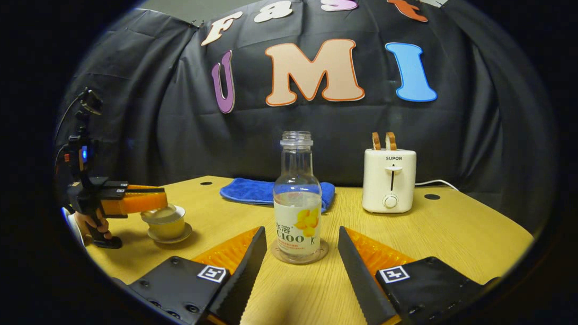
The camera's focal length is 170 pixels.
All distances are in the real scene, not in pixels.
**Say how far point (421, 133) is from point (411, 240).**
approximately 0.432 meters

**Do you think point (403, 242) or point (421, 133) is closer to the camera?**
point (403, 242)

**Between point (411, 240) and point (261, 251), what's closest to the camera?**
point (261, 251)

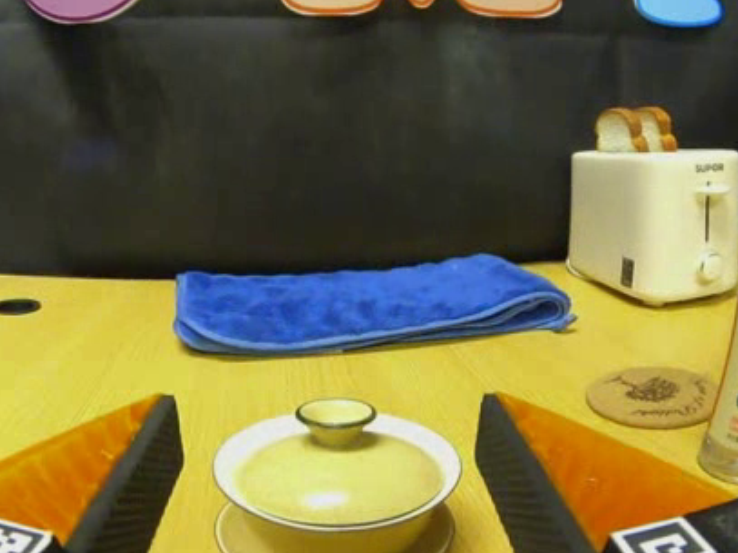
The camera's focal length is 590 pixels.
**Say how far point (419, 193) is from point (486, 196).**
approximately 0.085 meters

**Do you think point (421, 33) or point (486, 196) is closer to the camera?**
point (421, 33)

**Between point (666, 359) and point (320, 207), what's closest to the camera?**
point (666, 359)

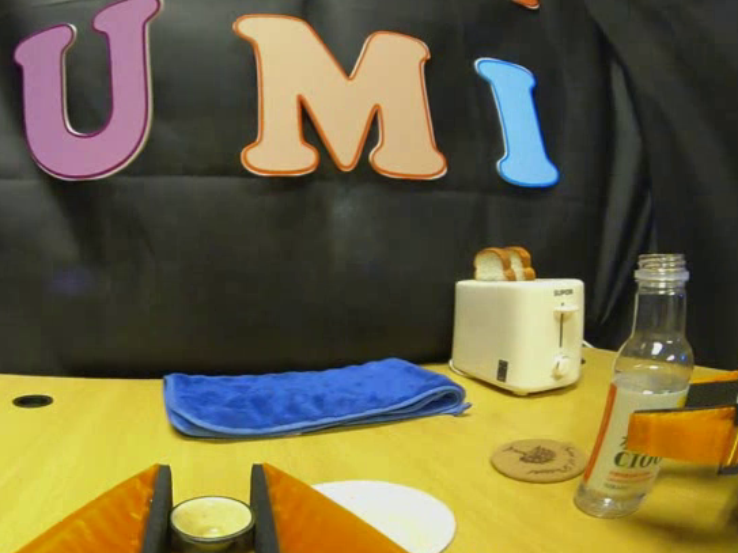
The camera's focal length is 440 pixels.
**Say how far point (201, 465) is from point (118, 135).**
approximately 0.494 meters

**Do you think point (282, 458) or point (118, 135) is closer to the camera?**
point (282, 458)

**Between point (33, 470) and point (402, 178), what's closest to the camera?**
point (33, 470)

